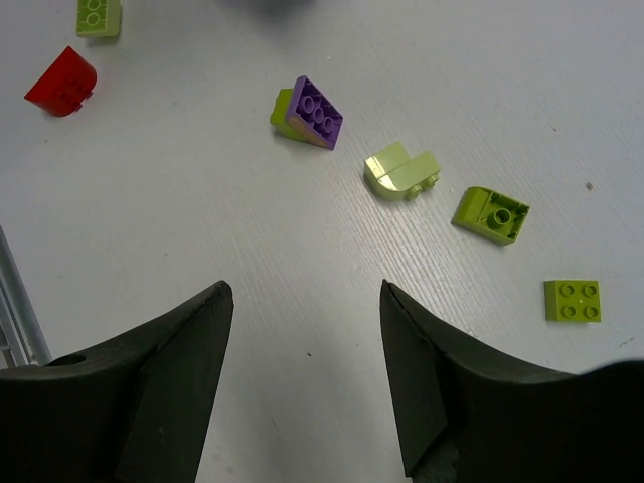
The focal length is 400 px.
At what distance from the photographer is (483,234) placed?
32.1 centimetres

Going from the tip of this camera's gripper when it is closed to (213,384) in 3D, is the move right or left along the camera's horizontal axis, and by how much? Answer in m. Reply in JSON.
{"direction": "left", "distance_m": 0.028}

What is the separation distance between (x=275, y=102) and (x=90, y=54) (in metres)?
0.201

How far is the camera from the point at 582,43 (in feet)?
1.123

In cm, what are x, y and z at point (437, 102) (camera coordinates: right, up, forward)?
(10.2, 12.9, 34.8)

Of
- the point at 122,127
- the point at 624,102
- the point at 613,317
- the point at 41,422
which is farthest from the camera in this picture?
the point at 122,127

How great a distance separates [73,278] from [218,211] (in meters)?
0.149

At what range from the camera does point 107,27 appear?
1.212 feet

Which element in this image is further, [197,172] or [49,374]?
[197,172]

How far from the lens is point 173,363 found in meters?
0.092

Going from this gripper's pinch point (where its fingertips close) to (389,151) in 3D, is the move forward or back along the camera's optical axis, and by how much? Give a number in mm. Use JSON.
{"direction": "forward", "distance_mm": 165}

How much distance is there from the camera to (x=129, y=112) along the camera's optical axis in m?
0.378

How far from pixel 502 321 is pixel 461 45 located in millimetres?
246

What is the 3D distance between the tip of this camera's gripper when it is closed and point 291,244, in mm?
196

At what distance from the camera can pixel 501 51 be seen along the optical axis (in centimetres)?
34.9

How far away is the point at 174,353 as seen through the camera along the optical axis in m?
0.092

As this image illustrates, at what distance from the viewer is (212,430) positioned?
0.327 meters

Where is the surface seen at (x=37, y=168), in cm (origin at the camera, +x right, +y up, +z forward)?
(-27.7, 7.7, 38.0)

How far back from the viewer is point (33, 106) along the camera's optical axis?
0.390 metres

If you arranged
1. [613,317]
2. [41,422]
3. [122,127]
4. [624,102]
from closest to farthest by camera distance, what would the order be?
[41,422], [613,317], [624,102], [122,127]

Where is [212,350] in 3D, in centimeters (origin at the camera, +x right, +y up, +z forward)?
(-3.5, -3.3, 12.4)

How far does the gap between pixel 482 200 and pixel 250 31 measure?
0.269 meters

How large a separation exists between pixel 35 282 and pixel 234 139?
0.750ft

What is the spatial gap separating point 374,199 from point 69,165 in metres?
0.294

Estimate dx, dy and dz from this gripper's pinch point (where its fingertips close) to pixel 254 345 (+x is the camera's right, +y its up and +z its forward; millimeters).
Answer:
(-52, -67, 184)

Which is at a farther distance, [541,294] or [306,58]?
[306,58]

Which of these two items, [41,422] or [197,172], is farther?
[197,172]
